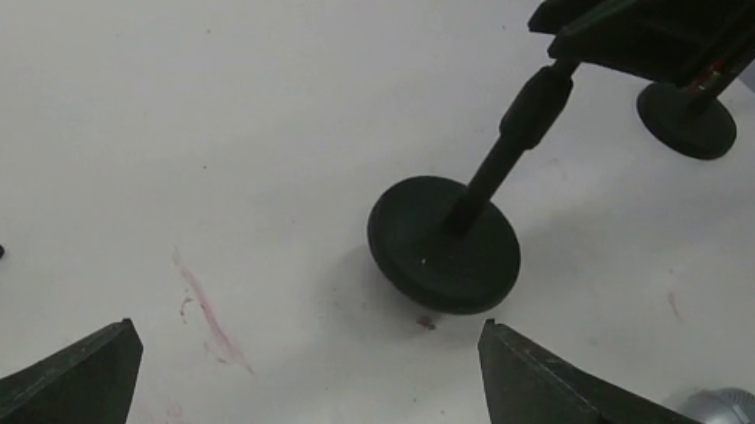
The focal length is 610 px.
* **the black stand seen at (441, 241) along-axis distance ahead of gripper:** 0.20 metres
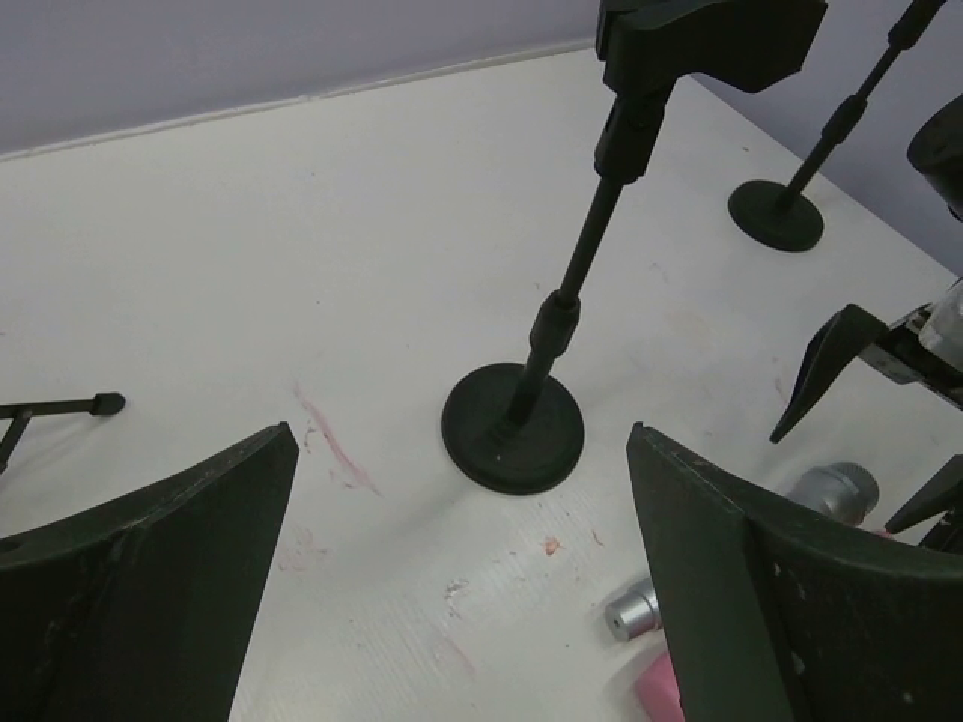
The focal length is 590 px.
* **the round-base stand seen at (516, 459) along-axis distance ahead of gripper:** 0.14 metres
